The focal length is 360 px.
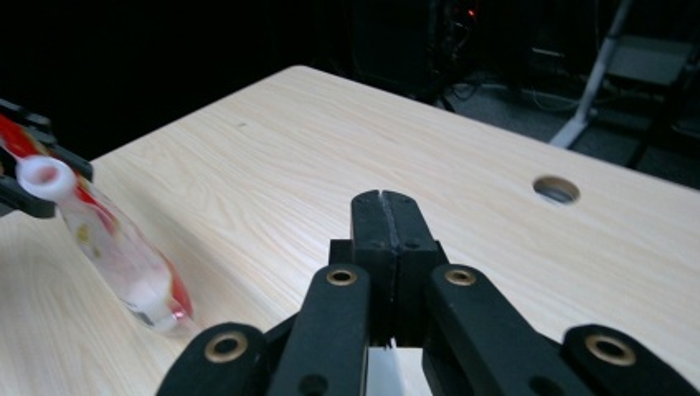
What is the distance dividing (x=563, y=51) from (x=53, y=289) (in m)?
2.040

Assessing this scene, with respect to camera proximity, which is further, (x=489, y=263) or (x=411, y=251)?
(x=489, y=263)

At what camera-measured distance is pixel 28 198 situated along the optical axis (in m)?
0.272

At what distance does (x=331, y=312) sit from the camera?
62mm

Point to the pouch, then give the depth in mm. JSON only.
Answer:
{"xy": [124, 264], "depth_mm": 243}

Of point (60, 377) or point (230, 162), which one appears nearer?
point (60, 377)

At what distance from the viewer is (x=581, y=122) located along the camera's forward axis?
151.0 centimetres

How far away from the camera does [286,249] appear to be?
37.7 centimetres

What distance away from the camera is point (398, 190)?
43.1cm

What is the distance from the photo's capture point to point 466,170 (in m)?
0.449

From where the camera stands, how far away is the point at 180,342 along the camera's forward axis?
1.018ft

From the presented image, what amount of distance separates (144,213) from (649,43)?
5.427 ft

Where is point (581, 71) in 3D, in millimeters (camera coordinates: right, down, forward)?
(1097, -598, 1670)

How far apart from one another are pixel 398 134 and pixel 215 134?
0.283m

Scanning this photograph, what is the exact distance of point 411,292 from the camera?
0.081m

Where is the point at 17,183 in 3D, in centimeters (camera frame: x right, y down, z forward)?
(-25.5, -1.1, 27.4)

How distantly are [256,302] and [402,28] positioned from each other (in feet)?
4.798

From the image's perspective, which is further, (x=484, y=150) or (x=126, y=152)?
(x=126, y=152)
